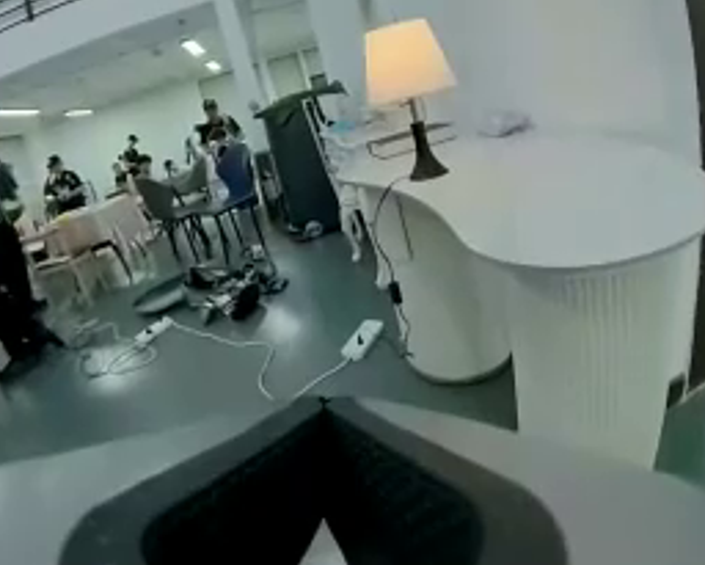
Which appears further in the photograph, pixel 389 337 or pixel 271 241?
pixel 271 241

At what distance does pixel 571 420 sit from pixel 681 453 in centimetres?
56.8

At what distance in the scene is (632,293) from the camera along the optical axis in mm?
510

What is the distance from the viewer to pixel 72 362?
2.178 meters

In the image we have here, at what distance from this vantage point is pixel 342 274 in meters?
2.431

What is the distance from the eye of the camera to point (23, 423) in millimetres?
1704

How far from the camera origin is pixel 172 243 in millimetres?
3625

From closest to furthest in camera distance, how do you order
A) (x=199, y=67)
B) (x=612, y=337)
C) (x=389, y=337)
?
(x=612, y=337) → (x=389, y=337) → (x=199, y=67)

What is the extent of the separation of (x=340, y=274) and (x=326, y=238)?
0.648 m

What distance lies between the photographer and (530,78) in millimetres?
1095

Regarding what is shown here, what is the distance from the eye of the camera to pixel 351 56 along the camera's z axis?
2.716 meters

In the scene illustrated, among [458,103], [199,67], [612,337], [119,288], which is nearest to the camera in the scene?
[612,337]

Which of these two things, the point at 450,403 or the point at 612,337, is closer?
the point at 612,337

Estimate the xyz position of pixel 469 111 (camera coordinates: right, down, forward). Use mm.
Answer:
(471, -658, 1518)

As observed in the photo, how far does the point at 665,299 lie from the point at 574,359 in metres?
0.159

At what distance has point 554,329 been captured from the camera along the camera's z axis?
59.7cm

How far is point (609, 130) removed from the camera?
900 mm

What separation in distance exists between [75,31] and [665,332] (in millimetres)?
5326

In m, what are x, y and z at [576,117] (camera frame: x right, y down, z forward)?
(0.609, -0.420, 0.986)

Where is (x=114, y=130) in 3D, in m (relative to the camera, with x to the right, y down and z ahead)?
(-3.424, -2.080, 5.127)

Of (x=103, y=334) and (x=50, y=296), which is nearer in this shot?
(x=103, y=334)

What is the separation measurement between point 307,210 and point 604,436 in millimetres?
2619

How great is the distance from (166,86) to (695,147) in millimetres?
6041
